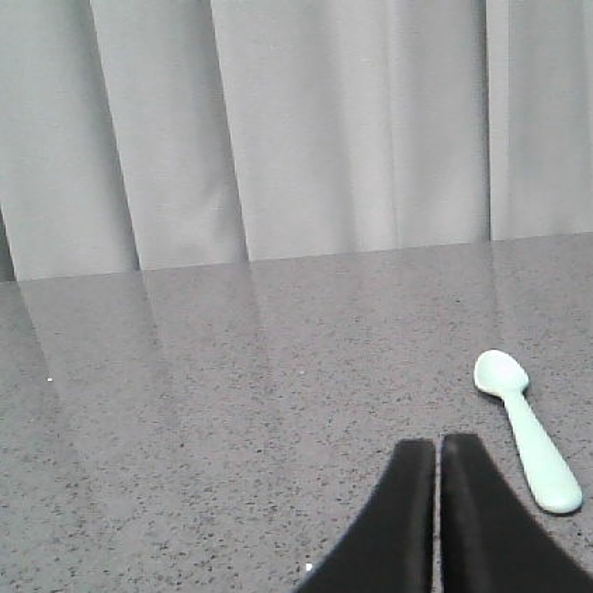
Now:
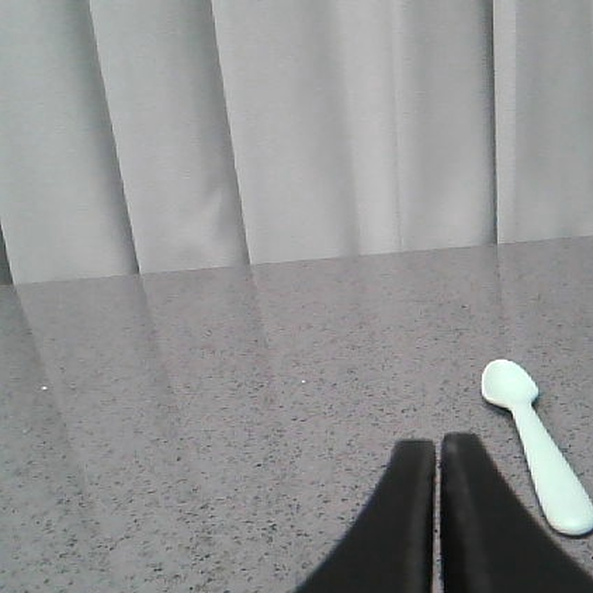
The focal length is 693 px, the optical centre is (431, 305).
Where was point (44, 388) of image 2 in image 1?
[49, 380]
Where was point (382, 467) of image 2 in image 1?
[379, 455]
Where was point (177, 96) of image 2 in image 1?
[177, 96]
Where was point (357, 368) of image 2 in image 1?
[354, 360]
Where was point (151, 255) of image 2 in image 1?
[151, 252]
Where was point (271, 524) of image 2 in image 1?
[272, 505]
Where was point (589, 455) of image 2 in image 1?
[576, 440]
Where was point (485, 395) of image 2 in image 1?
[478, 384]
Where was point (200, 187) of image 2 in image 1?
[199, 185]
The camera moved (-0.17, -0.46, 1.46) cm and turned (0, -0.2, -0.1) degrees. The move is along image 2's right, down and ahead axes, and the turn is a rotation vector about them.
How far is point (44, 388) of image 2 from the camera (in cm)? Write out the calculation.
In image 1: (49, 380)
Lens distortion: small
With the camera's turn undone = (49, 380) rotated by (0, 0.2, 0.1) degrees = (52, 379)
Shift in y = 379 - 388 = -9 px, too small to triangulate
Depth ≈ 49.3 cm
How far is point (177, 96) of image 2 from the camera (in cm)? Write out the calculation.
In image 1: (177, 96)
Lens distortion: small
With the camera's turn undone = (177, 96) rotated by (0, 0.2, 0.1) degrees = (180, 96)
Shift in x = 180 - 177 = 3 px, too small to triangulate
Depth ≈ 70.5 cm
